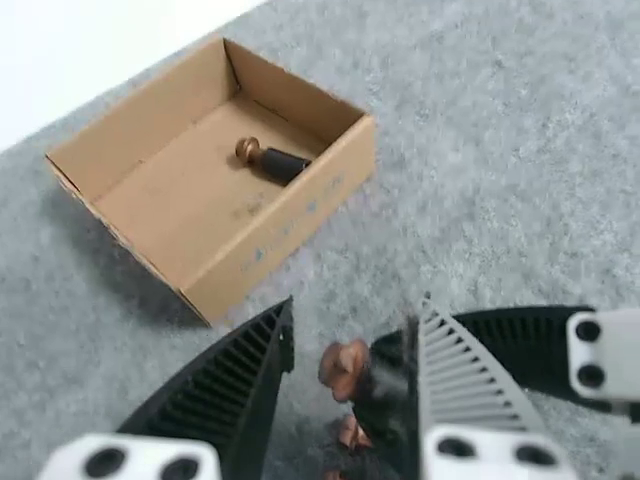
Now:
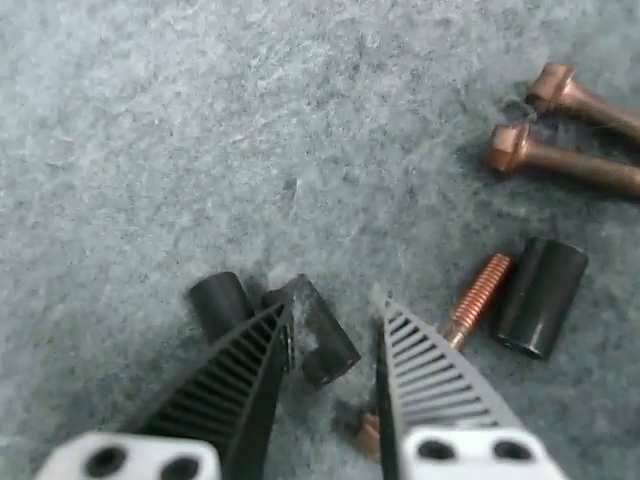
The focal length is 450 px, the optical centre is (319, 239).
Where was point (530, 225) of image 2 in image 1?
out of view
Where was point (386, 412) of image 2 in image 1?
on the gripper
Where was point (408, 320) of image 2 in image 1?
on the gripper
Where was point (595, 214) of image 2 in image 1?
out of view
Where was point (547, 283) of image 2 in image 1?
out of view
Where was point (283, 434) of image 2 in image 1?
out of view
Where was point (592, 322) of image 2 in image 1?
out of view
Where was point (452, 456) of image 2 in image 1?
on the gripper
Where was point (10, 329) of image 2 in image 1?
out of view
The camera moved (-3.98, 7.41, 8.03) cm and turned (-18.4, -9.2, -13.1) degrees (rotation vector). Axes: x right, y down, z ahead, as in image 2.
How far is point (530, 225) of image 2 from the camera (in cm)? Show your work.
In image 1: out of view, so can't triangulate
Estimated depth ≈ 14.8 cm
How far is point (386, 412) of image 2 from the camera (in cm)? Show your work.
In image 1: it moves with the camera, so can't triangulate
Estimated depth ≈ 9.5 cm
